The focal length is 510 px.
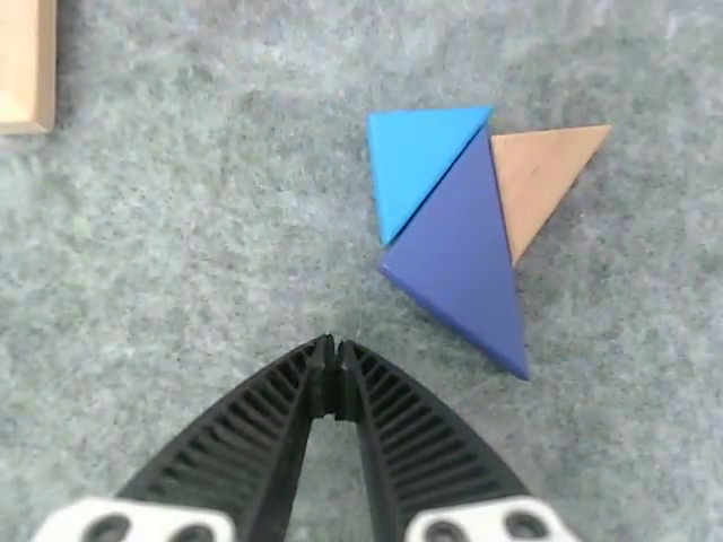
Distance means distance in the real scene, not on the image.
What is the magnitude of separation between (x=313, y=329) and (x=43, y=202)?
7.6 cm

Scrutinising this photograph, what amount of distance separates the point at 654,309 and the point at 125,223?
146 millimetres

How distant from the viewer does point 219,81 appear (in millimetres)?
138

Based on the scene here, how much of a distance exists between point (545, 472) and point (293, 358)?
7.7 cm

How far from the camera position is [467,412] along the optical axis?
13.8cm

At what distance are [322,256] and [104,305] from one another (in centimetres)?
5.7

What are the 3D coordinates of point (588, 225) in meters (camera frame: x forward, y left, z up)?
(0.145, -0.061, 0.013)

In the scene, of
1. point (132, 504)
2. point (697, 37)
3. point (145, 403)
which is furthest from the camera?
point (697, 37)

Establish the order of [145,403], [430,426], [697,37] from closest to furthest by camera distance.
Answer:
[430,426], [145,403], [697,37]

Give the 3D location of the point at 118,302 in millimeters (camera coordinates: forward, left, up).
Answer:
(131, 65, -8)

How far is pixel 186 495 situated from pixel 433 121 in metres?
0.103

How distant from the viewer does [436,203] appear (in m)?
0.132

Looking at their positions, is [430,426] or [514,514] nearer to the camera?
[514,514]

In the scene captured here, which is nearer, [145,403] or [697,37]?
[145,403]

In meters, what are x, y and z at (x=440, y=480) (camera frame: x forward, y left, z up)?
(0.085, -0.011, -0.035)

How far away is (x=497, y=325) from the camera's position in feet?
0.428

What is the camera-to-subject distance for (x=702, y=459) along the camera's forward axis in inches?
5.62

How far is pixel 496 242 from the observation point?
0.435ft

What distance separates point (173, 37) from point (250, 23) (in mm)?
21

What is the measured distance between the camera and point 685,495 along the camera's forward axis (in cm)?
14.1

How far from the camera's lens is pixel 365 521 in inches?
5.21

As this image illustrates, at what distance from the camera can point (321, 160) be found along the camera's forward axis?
5.48 inches

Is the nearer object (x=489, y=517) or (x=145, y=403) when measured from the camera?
(x=489, y=517)
